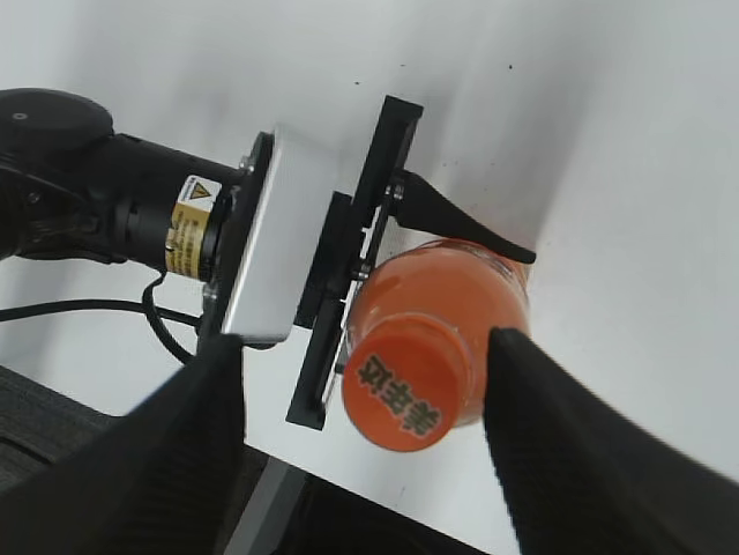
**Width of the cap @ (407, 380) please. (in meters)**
0.031 m

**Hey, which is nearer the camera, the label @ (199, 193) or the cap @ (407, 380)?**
The cap

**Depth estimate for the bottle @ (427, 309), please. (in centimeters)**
15.9 cm

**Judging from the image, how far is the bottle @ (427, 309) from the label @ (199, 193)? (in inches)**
5.5 in

